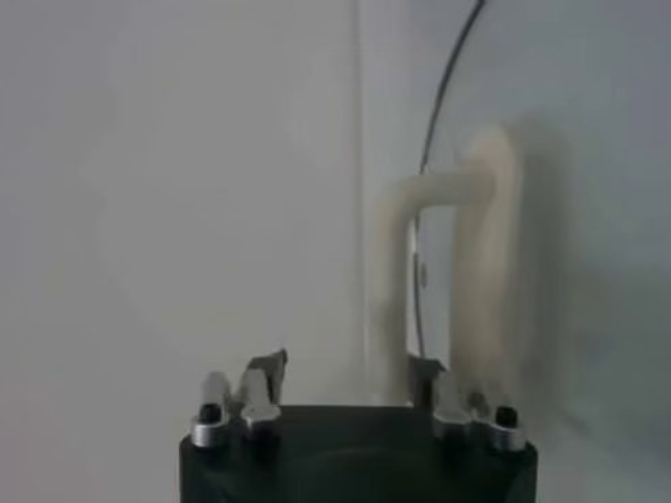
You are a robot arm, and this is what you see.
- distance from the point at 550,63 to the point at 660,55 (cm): 4.7
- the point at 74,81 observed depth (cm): 45.5
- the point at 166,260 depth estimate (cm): 49.3
